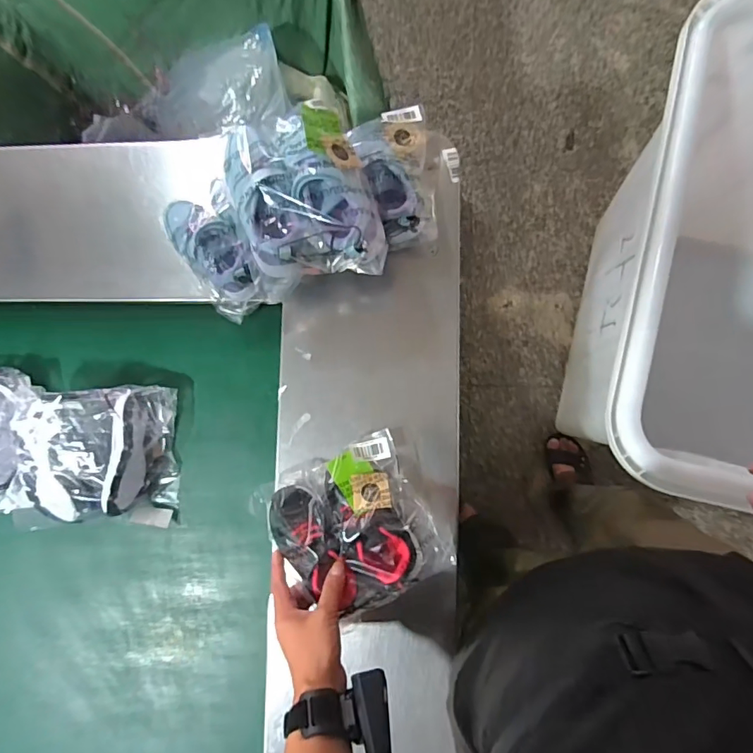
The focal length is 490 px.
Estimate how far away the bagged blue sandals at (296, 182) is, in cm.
58.4
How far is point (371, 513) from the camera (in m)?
0.564
